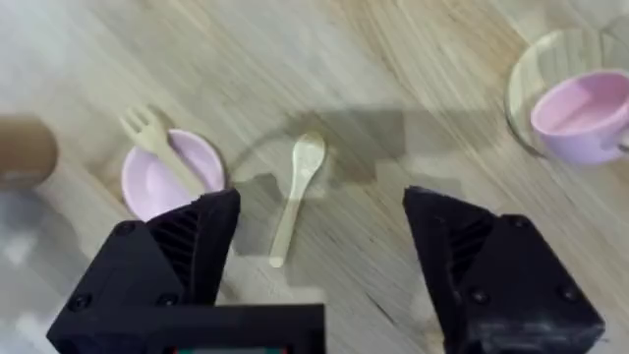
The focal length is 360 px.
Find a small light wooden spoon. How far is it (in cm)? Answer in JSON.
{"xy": [309, 151], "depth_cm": 28.3}
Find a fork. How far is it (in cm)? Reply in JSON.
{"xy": [142, 127], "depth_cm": 26.9}
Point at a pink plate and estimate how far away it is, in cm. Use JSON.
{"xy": [155, 195], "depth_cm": 28.4}
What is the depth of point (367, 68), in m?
0.28
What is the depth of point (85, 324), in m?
0.12
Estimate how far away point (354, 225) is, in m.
0.29
